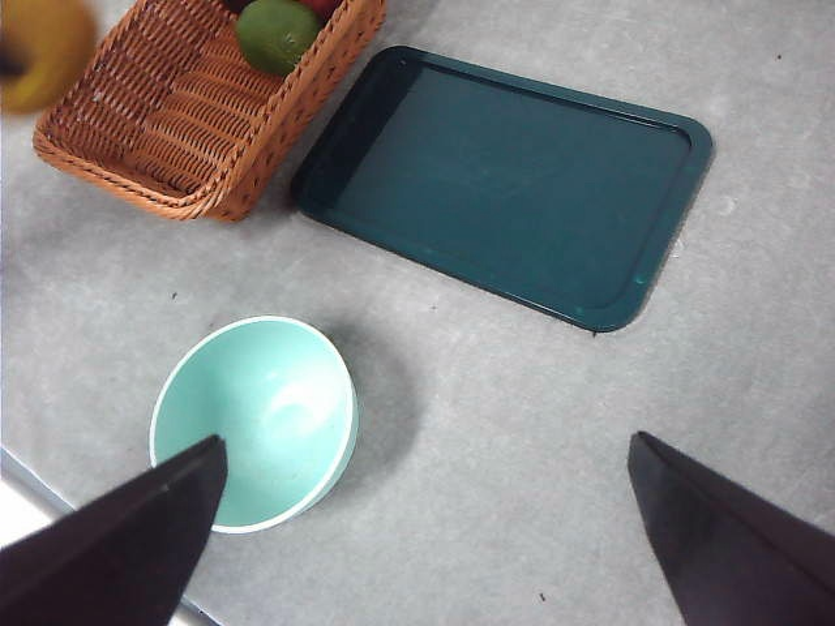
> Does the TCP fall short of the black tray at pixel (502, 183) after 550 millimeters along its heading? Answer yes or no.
no
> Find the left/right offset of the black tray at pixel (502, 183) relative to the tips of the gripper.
right: 2.1 inches
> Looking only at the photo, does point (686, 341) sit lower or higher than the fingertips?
higher
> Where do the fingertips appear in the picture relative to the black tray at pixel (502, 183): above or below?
below
